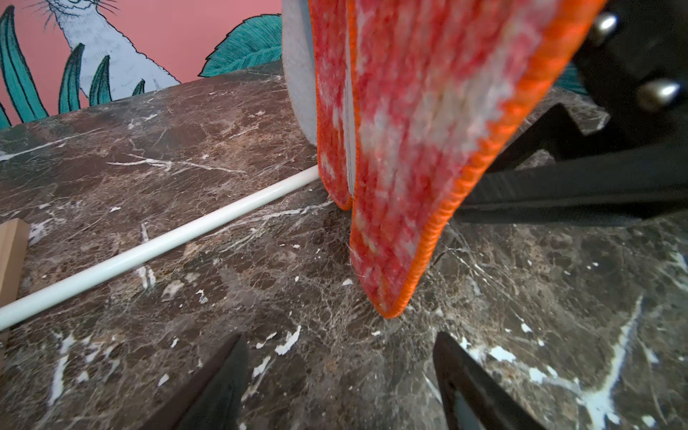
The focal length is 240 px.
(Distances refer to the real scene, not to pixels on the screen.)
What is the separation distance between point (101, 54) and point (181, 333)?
0.452m

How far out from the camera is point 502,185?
3.22 inches

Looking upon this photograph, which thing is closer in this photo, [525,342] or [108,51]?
[525,342]

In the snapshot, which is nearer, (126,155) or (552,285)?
(552,285)

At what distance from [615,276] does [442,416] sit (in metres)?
0.183

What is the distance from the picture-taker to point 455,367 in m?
0.077

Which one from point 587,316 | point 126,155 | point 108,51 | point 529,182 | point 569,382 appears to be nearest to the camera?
point 529,182

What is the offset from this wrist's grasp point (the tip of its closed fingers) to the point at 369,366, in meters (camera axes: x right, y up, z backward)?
(0.020, -0.045, -0.061)

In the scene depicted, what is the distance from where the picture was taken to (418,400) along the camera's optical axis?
0.475ft

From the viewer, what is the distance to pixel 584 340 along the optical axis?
0.541 feet

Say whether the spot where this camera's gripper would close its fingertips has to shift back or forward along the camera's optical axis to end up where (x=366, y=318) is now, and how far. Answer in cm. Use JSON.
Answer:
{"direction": "forward", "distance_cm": 8.0}

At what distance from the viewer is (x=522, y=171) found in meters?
0.078

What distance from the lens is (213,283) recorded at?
0.632 ft

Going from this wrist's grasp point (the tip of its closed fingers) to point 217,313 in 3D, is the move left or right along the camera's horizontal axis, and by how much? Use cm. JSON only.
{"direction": "left", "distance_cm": 8.9}

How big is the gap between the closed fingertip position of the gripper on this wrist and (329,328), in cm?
8.1

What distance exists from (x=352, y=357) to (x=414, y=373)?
4.1cm

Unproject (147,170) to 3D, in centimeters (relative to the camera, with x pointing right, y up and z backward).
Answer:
(-22.0, 4.1, -27.9)

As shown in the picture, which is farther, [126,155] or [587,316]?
[126,155]

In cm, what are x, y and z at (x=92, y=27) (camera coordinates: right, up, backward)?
(-36.2, 25.1, -35.6)

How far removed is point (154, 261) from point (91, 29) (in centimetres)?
38.8

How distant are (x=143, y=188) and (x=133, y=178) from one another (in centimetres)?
2.3

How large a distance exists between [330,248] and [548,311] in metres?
0.169

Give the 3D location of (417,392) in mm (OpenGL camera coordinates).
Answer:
(49, -106, -147)

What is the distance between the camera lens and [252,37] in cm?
48.2

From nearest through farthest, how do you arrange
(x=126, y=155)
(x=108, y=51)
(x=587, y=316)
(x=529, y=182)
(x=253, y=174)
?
(x=529, y=182) < (x=587, y=316) < (x=253, y=174) < (x=126, y=155) < (x=108, y=51)

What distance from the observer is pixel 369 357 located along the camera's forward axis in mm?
159

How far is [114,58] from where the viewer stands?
15.23 inches
